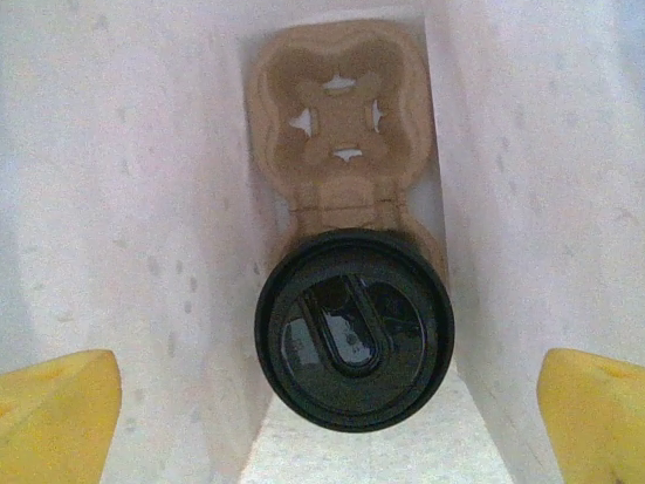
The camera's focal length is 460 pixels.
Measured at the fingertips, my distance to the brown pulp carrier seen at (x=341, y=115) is 22.0 centimeters.
